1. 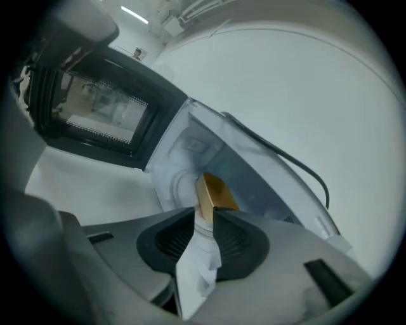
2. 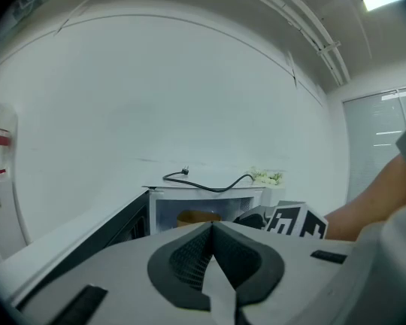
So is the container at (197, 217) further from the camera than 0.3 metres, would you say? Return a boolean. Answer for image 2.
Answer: true
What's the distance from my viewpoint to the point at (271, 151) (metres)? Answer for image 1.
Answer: 0.106
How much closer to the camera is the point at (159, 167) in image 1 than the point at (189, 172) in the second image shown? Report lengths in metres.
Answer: 0.319
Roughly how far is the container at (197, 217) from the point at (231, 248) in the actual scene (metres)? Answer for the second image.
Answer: 0.455
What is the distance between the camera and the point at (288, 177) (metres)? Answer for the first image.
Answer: 0.093
